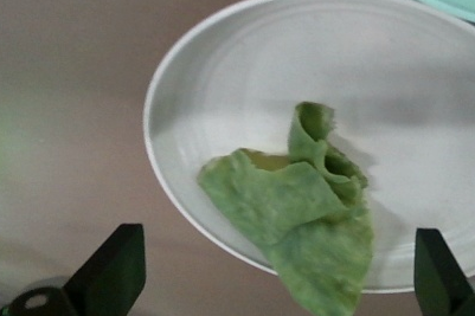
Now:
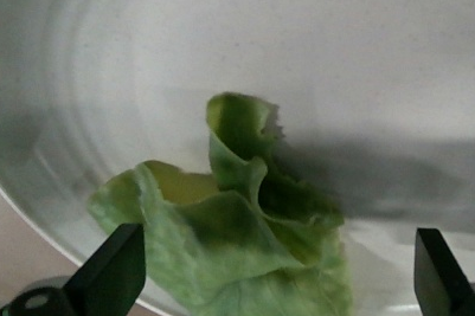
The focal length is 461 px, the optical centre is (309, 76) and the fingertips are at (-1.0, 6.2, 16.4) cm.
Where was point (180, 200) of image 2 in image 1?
[270, 169]
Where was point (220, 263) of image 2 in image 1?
[293, 210]
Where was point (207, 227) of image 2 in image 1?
[286, 186]
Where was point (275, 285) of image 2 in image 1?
[323, 228]
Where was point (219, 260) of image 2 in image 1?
[292, 209]
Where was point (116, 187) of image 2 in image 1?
[218, 165]
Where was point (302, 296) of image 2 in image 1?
[342, 233]
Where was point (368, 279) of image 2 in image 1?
[382, 224]
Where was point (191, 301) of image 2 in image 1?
[266, 242]
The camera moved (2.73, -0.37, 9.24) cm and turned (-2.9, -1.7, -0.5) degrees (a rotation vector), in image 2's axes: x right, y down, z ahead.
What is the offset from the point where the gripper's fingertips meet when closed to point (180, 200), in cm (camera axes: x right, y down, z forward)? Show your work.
Same point in image 1: (270, 169)
Lens distortion: small
With the camera's turn undone = (270, 169) rotated by (2.9, 1.7, 0.5) degrees = (283, 144)
Disparity in x = 283 - 180 = 103 px
Pixels from centre = 283 - 309 = -26 px
Depth = (focal length * move right - pixels from centre * move ahead) / disparity = (461 * 2.73 - (-26) * 9.24) / 103 = (1258.53 - (-240.24)) / 103 = 1498.77 / 103 = 14.6 cm
Right of the camera = (x - centre x) * depth / focal length = (180 - 309) * 14.6 / 461 = -4.1 cm
Down from the camera = (y - centre y) * depth / focal length = (200 - 76) * 14.6 / 461 = 3.9 cm
Offset = (right, down, depth) - fingertips = (-4.1, 3.9, 14.6) - (-1.0, 6.2, 16.4) = (-3.1, -2.3, -1.8) cm
Between the fingers? no
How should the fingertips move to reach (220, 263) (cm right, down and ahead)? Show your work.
Same point in image 1: (293, 210)
Lens distortion: small
With the camera's turn undone = (293, 210) rotated by (2.9, 1.7, 0.5) degrees = (306, 185)
Disparity in x = 306 - 220 = 86 px
Pixels from centre = 306 - 309 = -3 px
Depth = (focal length * move right - pixels from centre * move ahead) / disparity = (461 * 2.73 - (-3) * 9.24) / 86 = (1258.53 - (-27.72)) / 86 = 1286.25 / 86 = 15.0 cm
Right of the camera = (x - centre x) * depth / focal length = (220 - 309) * 15.0 / 461 = -2.9 cm
Down from the camera = (y - centre y) * depth / focal length = (263 - 76) * 15.0 / 461 = 6.1 cm
Offset = (right, down, depth) - fingertips = (-2.9, 6.1, 15.0) - (-1.0, 6.2, 16.4) = (-1.9, -0.1, -1.4) cm
Between the fingers? yes
